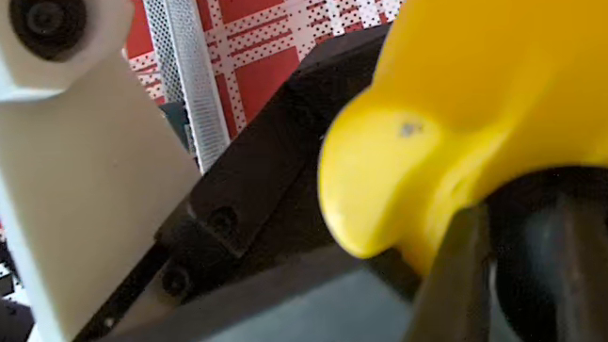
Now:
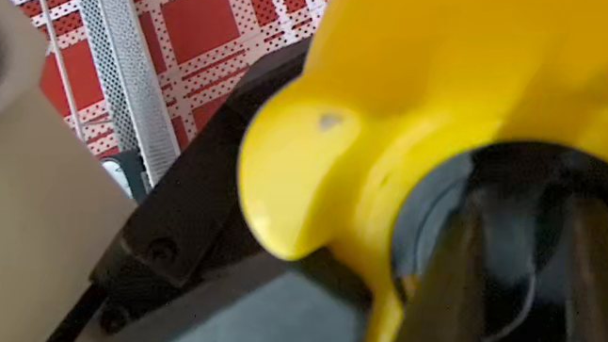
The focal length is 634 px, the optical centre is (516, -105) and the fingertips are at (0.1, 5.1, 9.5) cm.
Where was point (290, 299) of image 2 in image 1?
[359, 295]
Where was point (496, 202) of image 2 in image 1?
[562, 222]
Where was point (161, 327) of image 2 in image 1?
[236, 304]
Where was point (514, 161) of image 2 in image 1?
[584, 185]
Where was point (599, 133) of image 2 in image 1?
out of view
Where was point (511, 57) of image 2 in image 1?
[590, 85]
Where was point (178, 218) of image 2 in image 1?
[238, 188]
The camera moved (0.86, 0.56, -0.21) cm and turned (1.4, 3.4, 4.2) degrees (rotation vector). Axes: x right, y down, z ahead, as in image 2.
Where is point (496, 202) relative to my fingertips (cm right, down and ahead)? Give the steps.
Match in image 1: (562, 222)
Lens distortion: small
Corrected for the turn = (562, 222) rotated by (-1.4, -3.4, -4.2) degrees = (549, 238)
Disparity in x = 549 - 496 = 53 px
Pixels from centre = 549 - 516 = 33 px
Depth = (focal length * move right - pixels from centre * move ahead) / disparity = (634 * 0.86 - 33 * (-0.21)) / 53 = (545.24 - (-6.93)) / 53 = 552.17 / 53 = 10.4 cm
Right of the camera ≈ -0.3 cm
Down from the camera ≈ 4.7 cm
From the fingertips = (right, down, depth) - fingertips = (-0.3, 4.7, 10.4) - (0.1, 5.1, 9.5) = (-0.4, -0.4, 0.9) cm
Would the fingertips close on that exact spot? maybe
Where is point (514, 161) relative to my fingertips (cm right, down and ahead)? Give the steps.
Match in image 1: (584, 185)
Lens distortion: small
Corrected for the turn = (584, 185) rotated by (-1.4, -3.4, -4.2) degrees = (568, 198)
Disparity in x = 568 - 514 = 54 px
Pixels from centre = 568 - 516 = 52 px
Depth = (focal length * move right - pixels from centre * move ahead) / disparity = (634 * 0.86 - 52 * (-0.21)) / 54 = (545.24 - (-10.92)) / 54 = 556.16 / 54 = 10.3 cm
Right of the camera ≈ 0.0 cm
Down from the camera ≈ 4.0 cm
From the fingertips = (right, down, depth) - fingertips = (0.0, 4.0, 10.3) - (0.1, 5.1, 9.5) = (-0.1, -1.1, 0.8) cm
Would the fingertips close on that exact spot? maybe
